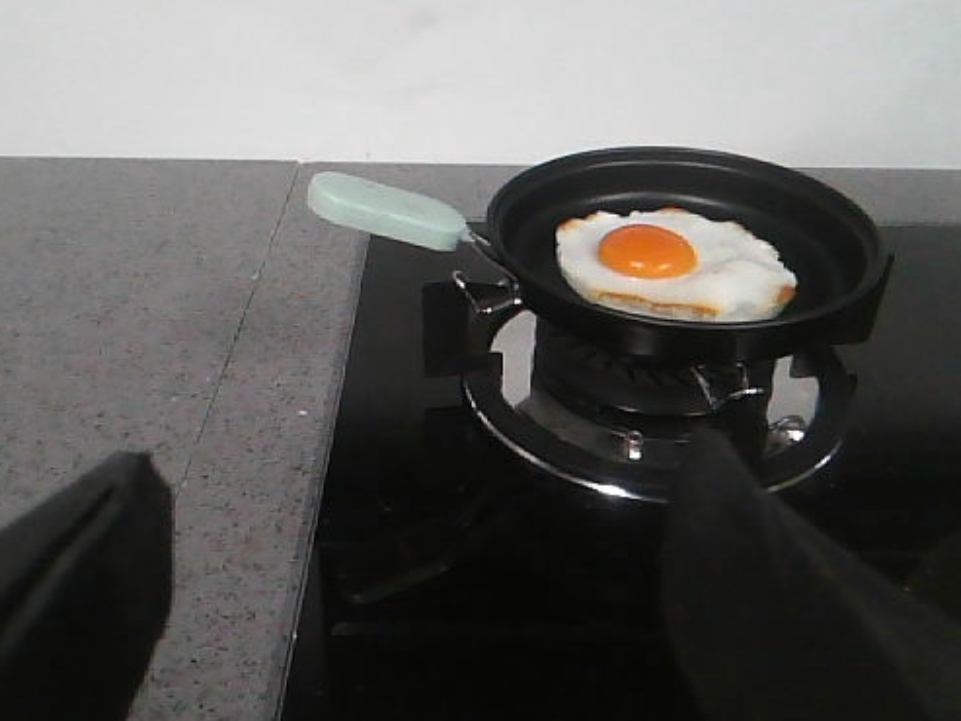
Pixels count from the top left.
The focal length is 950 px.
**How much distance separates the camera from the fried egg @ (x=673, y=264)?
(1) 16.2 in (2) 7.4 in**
1

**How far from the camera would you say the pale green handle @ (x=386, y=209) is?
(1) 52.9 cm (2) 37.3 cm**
2

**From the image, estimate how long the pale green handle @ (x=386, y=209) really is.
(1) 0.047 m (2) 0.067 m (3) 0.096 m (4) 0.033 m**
2

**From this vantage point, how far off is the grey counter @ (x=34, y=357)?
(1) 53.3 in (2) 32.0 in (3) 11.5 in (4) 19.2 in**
4

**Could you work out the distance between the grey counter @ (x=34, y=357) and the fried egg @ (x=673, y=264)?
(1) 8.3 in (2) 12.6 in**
2

